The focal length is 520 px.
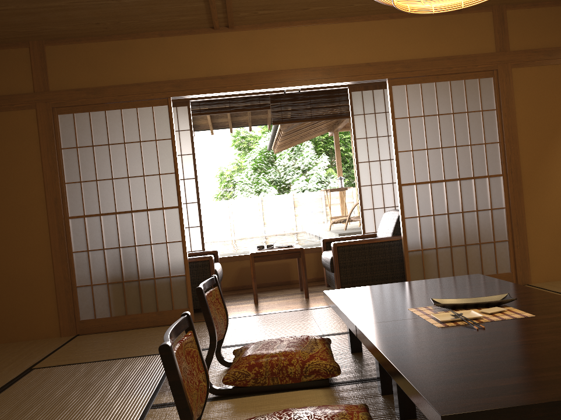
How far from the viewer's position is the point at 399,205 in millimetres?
4555

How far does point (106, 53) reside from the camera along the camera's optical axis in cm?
441

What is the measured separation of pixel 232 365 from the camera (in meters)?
2.60

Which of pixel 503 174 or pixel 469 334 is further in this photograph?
pixel 503 174

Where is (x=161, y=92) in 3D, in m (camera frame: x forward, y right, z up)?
(4.43, -1.01, 1.00)

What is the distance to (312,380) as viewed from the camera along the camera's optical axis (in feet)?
8.12

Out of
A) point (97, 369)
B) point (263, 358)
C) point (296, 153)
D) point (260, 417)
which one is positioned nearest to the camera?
point (260, 417)

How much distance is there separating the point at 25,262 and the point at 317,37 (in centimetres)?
313

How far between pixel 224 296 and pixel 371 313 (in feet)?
11.3

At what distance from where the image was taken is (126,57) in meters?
4.42

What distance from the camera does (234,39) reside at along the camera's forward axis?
4471 millimetres

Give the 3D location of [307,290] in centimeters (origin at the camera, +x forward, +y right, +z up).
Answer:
(504, 27, -79)

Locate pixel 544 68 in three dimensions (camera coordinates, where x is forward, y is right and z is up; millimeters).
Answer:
(4623, 2365, 1263)

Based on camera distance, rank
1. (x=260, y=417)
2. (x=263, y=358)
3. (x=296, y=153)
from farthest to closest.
1. (x=296, y=153)
2. (x=263, y=358)
3. (x=260, y=417)

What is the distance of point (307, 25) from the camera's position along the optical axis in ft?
14.8

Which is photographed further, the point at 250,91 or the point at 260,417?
the point at 250,91

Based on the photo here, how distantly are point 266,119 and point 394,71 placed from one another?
347cm

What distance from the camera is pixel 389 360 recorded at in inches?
65.6

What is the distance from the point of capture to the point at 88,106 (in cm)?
442

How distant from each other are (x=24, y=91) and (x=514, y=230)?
4405 mm

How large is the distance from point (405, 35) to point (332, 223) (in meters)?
4.14

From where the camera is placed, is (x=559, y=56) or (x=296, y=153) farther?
(x=296, y=153)

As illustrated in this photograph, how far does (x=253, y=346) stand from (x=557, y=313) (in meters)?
1.51
